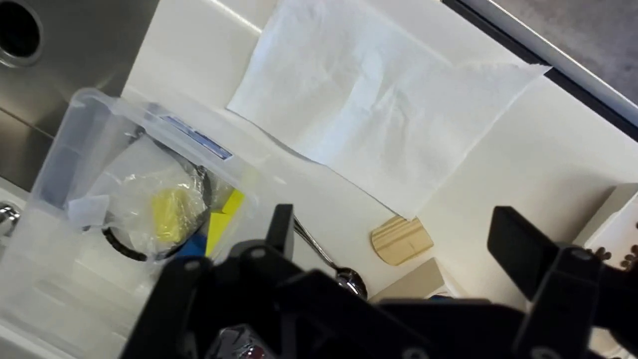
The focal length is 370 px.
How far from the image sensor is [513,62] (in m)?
0.400

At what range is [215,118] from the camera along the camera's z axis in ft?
1.480

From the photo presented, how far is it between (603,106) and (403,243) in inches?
11.06

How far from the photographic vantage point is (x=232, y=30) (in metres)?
0.414

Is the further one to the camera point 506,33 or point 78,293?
point 78,293

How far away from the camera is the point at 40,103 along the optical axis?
612 mm

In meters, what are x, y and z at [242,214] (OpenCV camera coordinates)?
(-0.100, 0.043, 0.465)

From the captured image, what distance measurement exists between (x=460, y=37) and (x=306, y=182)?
24.4 cm

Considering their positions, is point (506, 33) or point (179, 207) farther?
point (179, 207)

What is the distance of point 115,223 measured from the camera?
0.487 meters

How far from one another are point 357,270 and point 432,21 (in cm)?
32.5

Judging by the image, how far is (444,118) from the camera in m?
0.427

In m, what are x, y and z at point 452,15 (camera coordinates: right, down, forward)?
(0.140, -0.177, 0.391)

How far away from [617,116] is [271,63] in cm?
40.4

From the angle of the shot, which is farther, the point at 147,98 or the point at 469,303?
the point at 147,98

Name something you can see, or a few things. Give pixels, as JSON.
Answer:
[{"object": "spoon", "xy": [351, 279]}]

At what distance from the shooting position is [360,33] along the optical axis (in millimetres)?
403

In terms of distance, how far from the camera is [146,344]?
0.079 meters
